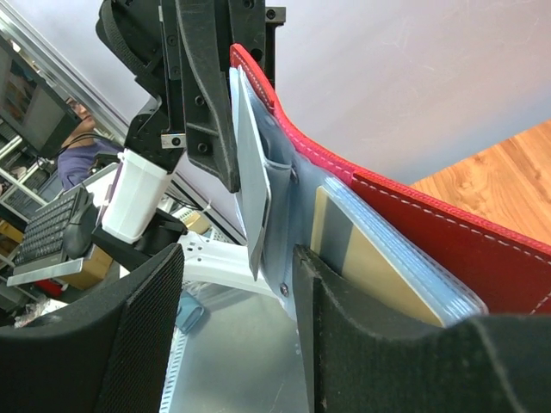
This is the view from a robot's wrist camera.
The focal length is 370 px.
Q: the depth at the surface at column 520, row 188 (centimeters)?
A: About 57.7 centimeters.
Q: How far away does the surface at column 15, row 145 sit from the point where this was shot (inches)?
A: Approximately 142.8 inches.
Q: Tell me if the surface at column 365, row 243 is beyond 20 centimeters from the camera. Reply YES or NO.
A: NO
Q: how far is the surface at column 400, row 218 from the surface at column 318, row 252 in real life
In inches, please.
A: Close to 1.2 inches.
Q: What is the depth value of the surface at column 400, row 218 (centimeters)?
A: Close to 11.2 centimeters.
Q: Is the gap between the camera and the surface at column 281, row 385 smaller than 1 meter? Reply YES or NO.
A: YES
